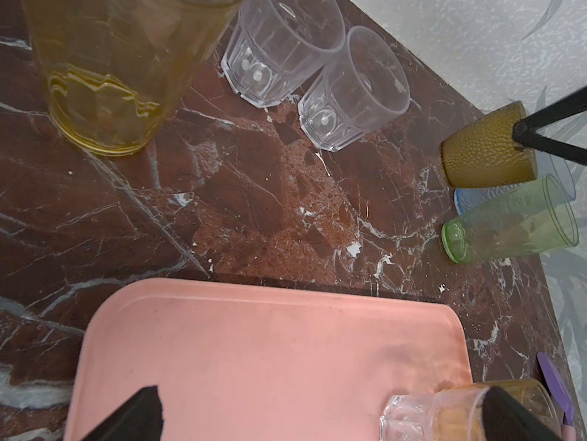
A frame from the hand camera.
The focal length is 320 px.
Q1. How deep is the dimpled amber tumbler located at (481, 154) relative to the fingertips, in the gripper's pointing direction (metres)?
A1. I'd say 0.24 metres.

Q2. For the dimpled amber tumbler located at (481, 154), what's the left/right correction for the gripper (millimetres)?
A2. Estimate: 155 millimetres right.

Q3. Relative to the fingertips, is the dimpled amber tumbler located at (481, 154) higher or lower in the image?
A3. In the image, the dimpled amber tumbler located at (481, 154) appears higher than the fingertips.

